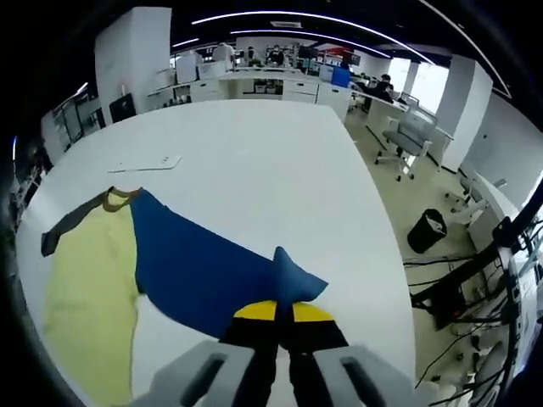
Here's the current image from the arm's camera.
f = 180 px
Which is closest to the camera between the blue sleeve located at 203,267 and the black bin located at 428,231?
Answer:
blue sleeve
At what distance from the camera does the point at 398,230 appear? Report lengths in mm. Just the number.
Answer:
1293
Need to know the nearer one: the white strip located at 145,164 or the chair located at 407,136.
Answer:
white strip
